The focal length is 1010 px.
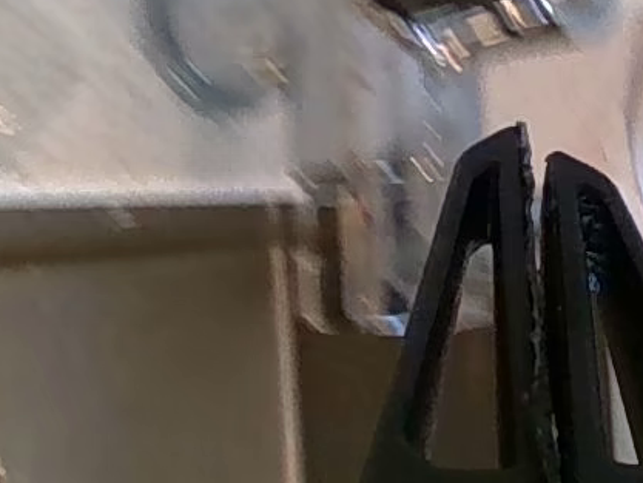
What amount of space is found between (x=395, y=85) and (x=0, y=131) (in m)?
0.092

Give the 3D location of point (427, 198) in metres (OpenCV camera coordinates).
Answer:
(0.025, -0.010, 0.231)

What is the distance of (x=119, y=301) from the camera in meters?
0.515

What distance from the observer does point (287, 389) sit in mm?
594

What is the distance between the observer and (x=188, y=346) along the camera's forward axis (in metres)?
0.544

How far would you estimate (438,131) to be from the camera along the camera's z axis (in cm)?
23.4

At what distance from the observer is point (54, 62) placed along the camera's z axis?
0.824 ft

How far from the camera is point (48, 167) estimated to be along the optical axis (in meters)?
0.246

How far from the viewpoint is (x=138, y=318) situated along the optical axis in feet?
1.710

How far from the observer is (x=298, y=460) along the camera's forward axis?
59.2 centimetres

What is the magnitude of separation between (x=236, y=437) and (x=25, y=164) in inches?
13.57

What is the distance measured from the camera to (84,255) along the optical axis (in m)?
0.505

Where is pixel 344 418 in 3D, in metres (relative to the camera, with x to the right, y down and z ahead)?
(0.015, 0.101, 0.575)

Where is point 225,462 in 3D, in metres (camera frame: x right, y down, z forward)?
(-0.050, 0.119, 0.555)

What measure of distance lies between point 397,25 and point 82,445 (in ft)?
1.070
